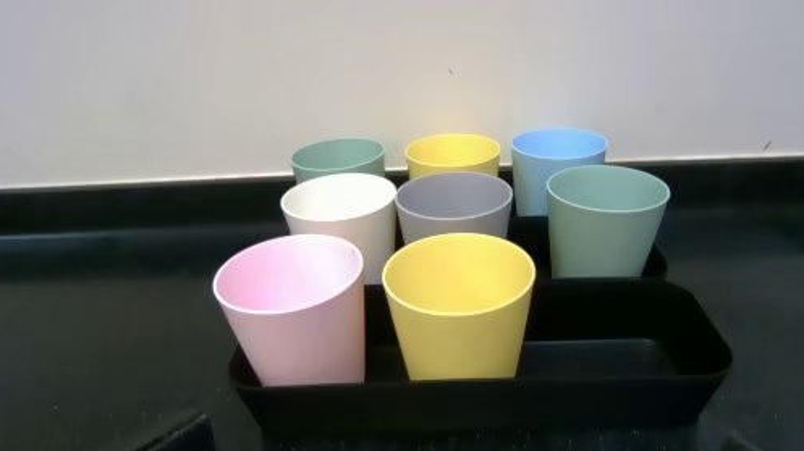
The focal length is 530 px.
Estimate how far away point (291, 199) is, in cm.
35.3
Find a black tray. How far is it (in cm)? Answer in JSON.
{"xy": [626, 356], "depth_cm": 32.9}
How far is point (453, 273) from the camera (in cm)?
29.0
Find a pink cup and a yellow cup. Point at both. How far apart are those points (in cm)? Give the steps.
Pink cup: at (288, 283), depth ≈ 29.0 cm
Yellow cup: at (460, 273), depth ≈ 29.1 cm
Offset in the image plane ≈ 9.5 cm
Depth offset = 29.1 − 29.0 = 0.1 cm
Distance = √(offset in the image plane² + depth offset²) = √(9.5² + 0.1²) = 9.5 cm
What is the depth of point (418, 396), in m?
0.262
